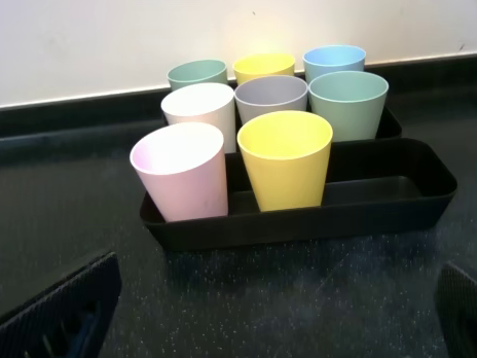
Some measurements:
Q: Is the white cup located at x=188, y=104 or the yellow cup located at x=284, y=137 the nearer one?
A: yellow cup
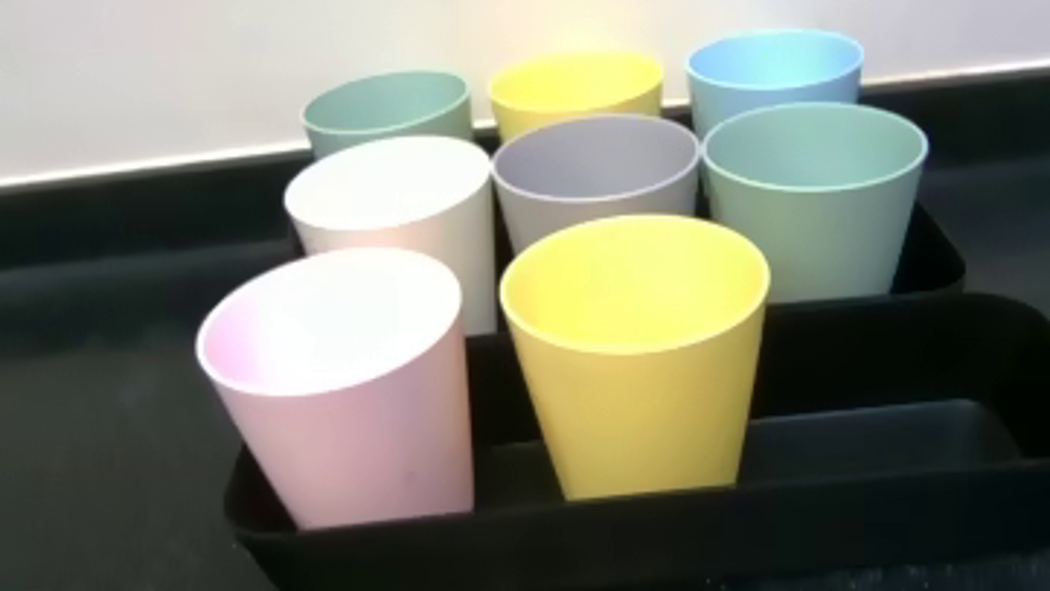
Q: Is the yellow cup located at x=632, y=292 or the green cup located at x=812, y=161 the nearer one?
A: yellow cup
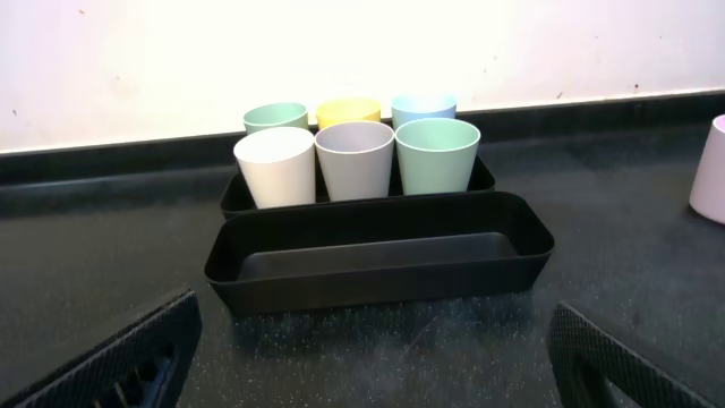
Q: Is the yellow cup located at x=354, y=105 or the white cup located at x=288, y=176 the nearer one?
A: white cup
